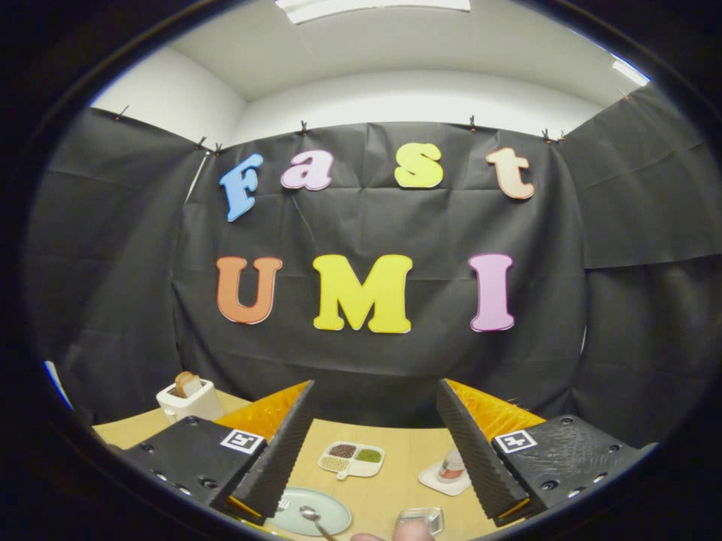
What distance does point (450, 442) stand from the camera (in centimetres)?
49.9

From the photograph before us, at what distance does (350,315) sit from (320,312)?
0.105 metres

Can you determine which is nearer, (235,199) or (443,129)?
(443,129)

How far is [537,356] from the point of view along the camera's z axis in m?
0.636

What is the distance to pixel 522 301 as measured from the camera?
682 mm

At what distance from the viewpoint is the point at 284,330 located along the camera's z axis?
819 mm

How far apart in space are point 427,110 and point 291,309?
1131 millimetres

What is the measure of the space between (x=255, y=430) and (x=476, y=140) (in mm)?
1138

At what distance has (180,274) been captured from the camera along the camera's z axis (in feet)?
2.981

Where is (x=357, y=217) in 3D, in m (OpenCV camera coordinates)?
(-0.014, -0.210, 0.824)

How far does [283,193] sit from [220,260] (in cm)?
41.0

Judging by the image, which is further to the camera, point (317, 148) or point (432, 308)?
point (317, 148)

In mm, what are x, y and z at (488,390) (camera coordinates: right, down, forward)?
(440, 492, 670)

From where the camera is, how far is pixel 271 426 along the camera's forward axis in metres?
0.083

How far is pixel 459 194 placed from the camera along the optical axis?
2.529 ft

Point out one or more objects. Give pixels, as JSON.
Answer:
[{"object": "fork", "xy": [285, 503]}, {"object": "clear container", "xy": [426, 515]}, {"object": "toaster", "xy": [186, 400]}, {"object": "sectioned dish", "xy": [351, 457]}, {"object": "pale plate", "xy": [334, 518]}, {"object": "wooden table", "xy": [379, 497]}]

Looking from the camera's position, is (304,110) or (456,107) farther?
(304,110)

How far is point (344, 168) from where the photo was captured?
861 millimetres
